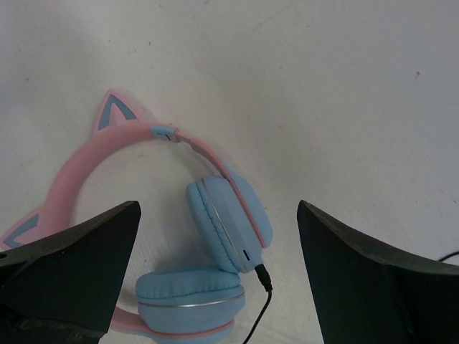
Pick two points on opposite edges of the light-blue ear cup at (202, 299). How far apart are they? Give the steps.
Physical size ≈ 8.0 cm
Endpoints: (139, 306), (243, 295)
Size in the image = √((243 - 139)² + (306 - 295)²) = 105 px
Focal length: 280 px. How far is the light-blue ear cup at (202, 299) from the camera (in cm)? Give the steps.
Depth = focal length · physical size / size in the image = 280 · 8.0 / 105 = 21.3 cm
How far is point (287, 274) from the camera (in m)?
0.282
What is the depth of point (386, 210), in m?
0.299
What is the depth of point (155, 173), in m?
0.285
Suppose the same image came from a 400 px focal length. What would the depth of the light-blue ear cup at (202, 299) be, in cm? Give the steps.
Depth = focal length · physical size / size in the image = 400 · 8.0 / 105 = 30.5 cm
